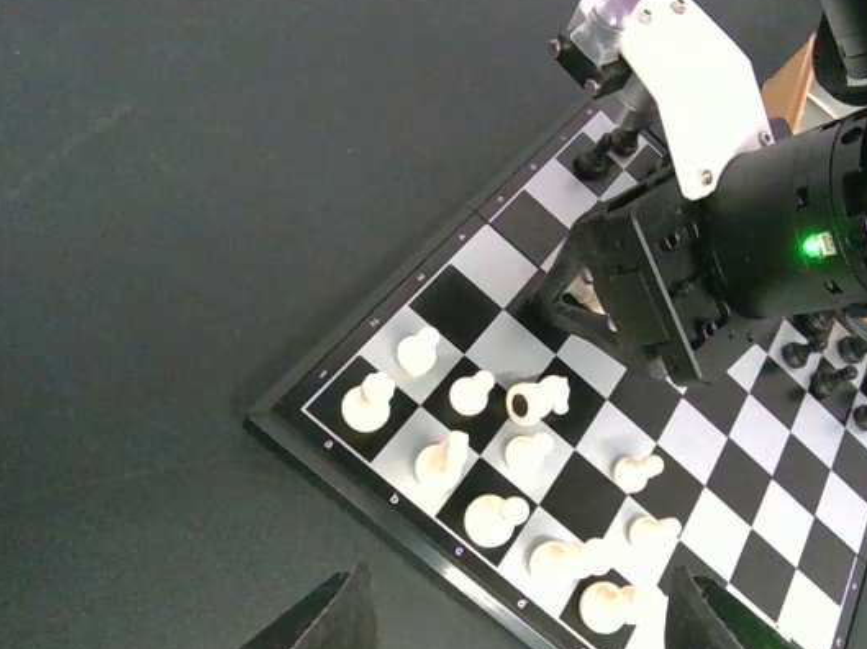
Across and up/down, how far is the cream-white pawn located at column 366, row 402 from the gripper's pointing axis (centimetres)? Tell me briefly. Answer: Move 6.1 centimetres left and 3.9 centimetres down.
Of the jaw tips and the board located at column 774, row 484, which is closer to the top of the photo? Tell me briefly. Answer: The board located at column 774, row 484 is closer to the top edge than the jaw tips.
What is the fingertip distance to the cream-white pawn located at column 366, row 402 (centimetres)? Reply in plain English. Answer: Around 16.1 centimetres to the cream-white pawn located at column 366, row 402.
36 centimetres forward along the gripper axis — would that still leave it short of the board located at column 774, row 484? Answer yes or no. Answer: No.
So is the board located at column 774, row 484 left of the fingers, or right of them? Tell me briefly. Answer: The board located at column 774, row 484? right.
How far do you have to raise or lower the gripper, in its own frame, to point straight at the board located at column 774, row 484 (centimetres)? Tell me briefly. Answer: It's 11.3 centimetres down in the gripper's frame.
